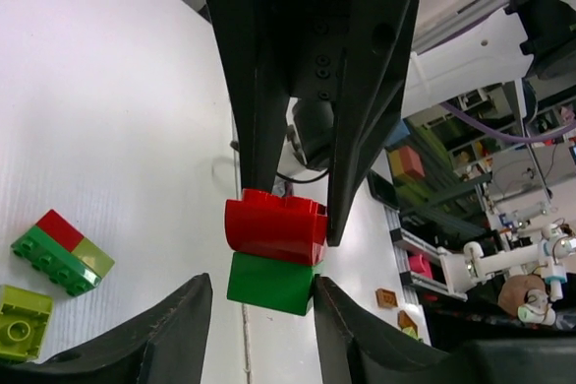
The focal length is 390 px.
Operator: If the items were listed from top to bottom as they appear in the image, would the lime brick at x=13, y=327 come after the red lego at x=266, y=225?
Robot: yes
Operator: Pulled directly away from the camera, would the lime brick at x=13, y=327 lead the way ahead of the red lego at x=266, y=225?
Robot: yes
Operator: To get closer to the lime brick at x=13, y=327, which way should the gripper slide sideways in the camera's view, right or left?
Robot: left
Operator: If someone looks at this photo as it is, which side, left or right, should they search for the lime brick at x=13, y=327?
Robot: left
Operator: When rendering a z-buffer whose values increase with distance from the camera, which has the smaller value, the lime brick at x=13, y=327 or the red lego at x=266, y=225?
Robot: the red lego
